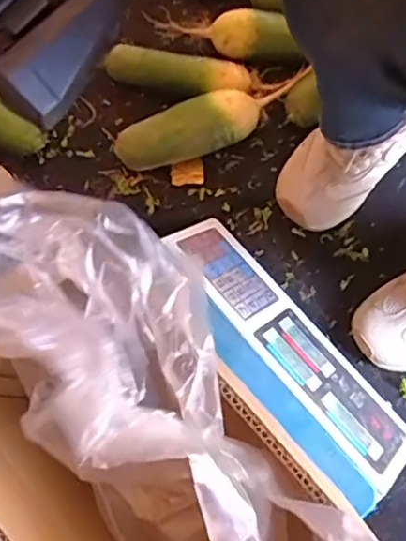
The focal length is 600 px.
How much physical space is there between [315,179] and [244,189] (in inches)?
3.67

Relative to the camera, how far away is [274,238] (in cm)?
71.6

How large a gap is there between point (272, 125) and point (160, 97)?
0.142m

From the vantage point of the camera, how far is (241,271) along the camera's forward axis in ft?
2.175

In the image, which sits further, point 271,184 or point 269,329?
point 271,184

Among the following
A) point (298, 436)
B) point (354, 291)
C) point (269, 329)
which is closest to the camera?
point (298, 436)

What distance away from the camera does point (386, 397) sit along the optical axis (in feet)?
2.159

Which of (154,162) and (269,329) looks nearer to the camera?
(269,329)

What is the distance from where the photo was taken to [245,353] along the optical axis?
23.12 inches

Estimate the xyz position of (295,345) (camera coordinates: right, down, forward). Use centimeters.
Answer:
(10.1, 7.9, 63.7)

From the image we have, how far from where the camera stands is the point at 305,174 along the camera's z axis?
68.8 centimetres

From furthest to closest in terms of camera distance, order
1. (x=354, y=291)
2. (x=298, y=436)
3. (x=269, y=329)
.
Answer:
(x=354, y=291)
(x=269, y=329)
(x=298, y=436)

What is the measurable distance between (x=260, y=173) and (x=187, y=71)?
14.9 centimetres

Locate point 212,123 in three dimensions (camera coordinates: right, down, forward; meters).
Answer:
(0.013, -0.171, 0.686)

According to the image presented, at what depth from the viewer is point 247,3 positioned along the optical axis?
0.761 metres

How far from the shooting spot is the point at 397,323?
0.636m

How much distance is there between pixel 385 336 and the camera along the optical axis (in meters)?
0.639

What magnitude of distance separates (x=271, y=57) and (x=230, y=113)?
10.7 cm

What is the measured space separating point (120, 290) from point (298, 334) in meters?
0.393

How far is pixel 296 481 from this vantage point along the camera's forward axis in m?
0.302

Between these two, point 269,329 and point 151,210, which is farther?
point 151,210

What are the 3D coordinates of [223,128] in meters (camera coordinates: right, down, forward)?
(0.026, -0.164, 0.686)

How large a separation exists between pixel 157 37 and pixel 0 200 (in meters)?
0.536
